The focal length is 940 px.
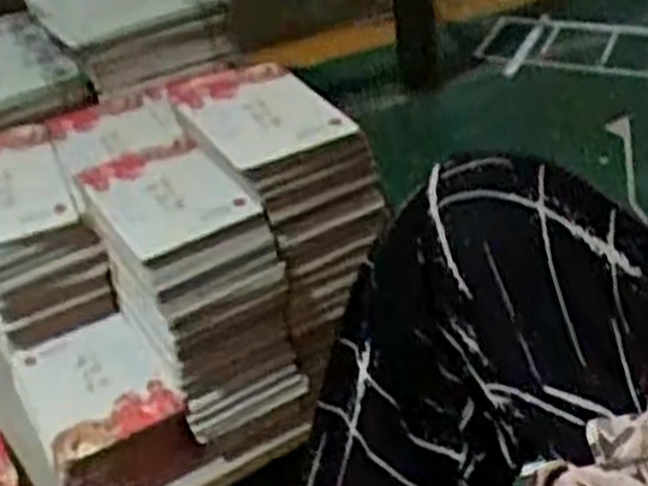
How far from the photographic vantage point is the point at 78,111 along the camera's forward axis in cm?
78.6

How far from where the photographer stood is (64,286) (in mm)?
717

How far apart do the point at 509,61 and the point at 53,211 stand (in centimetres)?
90.3

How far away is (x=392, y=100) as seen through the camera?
4.671 ft

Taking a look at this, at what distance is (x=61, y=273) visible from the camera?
71.2cm

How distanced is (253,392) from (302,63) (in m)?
0.986

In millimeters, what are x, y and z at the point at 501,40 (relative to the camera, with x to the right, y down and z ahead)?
(288, -328, 1502)

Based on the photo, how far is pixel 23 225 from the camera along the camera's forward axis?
0.687 metres

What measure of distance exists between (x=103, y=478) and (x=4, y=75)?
0.365 meters

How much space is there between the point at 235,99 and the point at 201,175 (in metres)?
0.062

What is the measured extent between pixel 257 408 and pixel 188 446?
0.056 m

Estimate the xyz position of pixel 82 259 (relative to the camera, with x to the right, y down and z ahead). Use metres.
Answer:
(-0.183, 0.012, 0.717)

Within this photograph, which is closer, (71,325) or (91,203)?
(91,203)

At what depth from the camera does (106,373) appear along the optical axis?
709 millimetres

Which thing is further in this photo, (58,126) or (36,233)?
(58,126)

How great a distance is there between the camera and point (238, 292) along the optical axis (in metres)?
0.628

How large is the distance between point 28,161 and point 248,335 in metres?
0.237

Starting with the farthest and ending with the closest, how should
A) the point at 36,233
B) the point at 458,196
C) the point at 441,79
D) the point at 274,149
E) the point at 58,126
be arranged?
1. the point at 441,79
2. the point at 58,126
3. the point at 36,233
4. the point at 274,149
5. the point at 458,196

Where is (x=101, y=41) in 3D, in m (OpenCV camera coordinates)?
(-0.194, -0.176, 0.817)

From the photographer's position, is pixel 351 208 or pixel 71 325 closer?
pixel 351 208

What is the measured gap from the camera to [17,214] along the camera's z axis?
0.692m

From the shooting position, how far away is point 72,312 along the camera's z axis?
2.401 feet

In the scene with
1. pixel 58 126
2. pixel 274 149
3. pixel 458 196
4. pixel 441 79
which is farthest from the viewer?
pixel 441 79
